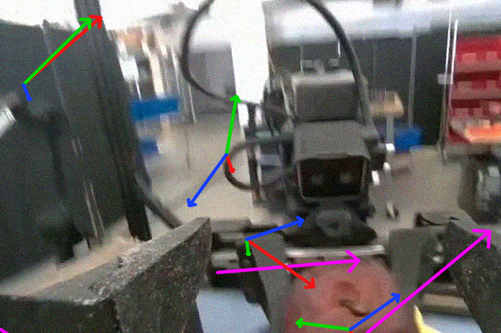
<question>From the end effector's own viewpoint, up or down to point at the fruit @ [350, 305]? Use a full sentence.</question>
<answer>Aiming the end effector at the fruit @ [350, 305] requires, in the camera image, a move down.</answer>
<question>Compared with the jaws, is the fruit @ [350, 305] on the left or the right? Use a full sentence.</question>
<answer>To center on the fruit @ [350, 305], the arm must translate right.</answer>
